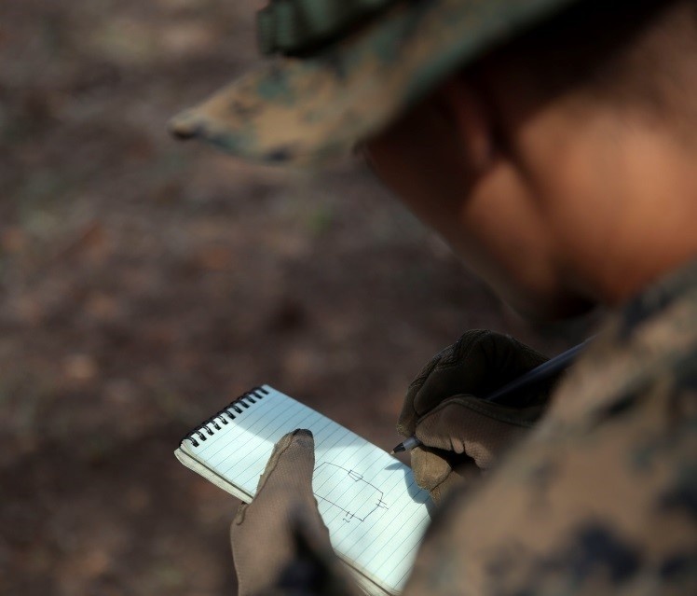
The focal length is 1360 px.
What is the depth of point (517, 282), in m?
0.652
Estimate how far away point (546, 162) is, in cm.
60.2
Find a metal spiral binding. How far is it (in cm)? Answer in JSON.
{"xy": [223, 413], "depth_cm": 85.1}
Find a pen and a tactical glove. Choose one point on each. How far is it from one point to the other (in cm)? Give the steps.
Pen: pixel (516, 384), depth ≈ 79.8 cm
Tactical glove: pixel (466, 408), depth ≈ 77.6 cm
Offset in the image plane ≈ 3.4 cm
Depth offset = 79.8 − 77.6 = 2.2 cm
Total distance = √(offset in the image plane² + depth offset²) = √(3.4² + 2.2²) = 4.0 cm
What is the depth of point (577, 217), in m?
0.607
